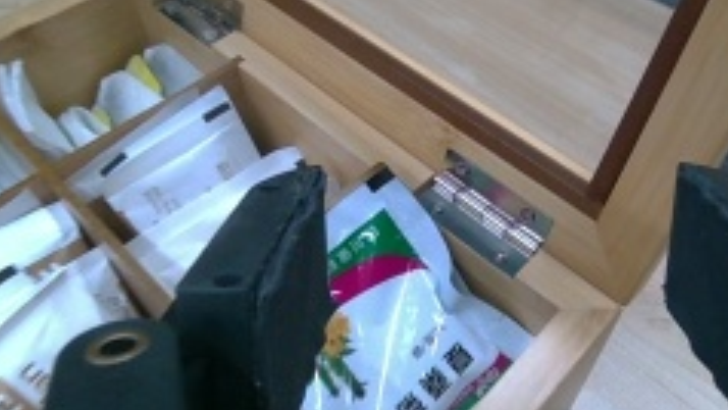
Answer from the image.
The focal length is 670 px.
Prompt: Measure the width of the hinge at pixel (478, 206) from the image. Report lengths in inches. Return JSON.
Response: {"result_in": 0.8}

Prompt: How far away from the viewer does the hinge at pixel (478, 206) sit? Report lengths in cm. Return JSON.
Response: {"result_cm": 19.3}

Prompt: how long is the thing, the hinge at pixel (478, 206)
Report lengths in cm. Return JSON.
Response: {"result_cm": 3.7}

